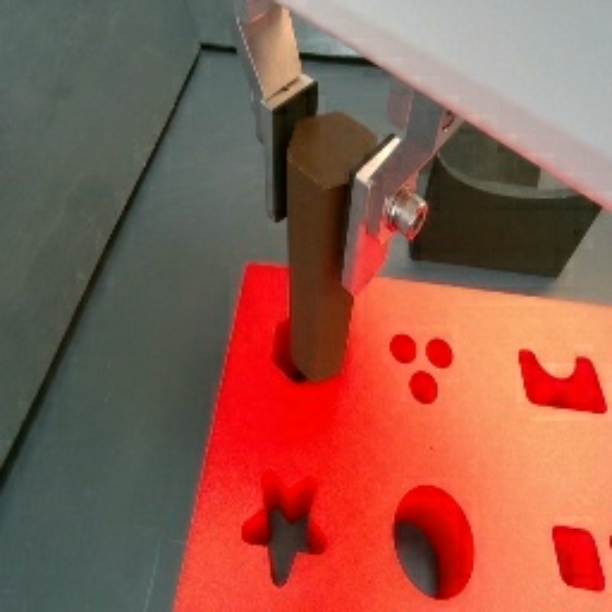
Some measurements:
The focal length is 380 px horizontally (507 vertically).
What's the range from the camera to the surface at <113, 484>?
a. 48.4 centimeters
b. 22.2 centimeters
b. 22.2 centimeters
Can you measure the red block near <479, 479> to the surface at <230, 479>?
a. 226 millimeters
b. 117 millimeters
b. 117 millimeters
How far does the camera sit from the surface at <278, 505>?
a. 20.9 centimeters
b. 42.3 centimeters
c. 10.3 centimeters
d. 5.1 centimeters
a. 20.9 centimeters
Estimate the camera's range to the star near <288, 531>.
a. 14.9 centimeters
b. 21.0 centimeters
b. 21.0 centimeters
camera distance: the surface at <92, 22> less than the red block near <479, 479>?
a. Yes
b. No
b. No
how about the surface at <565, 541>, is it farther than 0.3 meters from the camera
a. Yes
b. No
b. No
